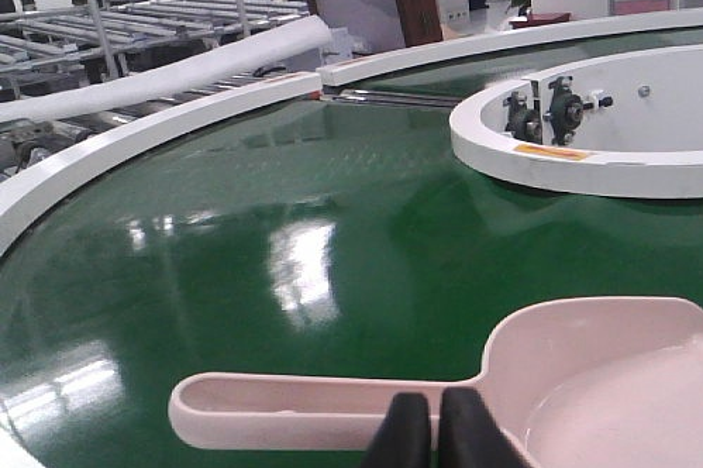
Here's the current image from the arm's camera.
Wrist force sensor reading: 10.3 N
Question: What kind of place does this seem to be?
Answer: It looks like an industrial or workshop space with conveyor-like rollers and metal racks in the background.

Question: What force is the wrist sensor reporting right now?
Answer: The wrist force sensor is reporting 10.3 N.

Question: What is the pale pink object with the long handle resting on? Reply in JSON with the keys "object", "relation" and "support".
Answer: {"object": "pale pink object with a long handle", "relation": "on", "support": "glossy green surface"}

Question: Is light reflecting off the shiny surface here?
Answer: Yes, in several spots.

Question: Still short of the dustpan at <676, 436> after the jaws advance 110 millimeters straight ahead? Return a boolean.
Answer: true

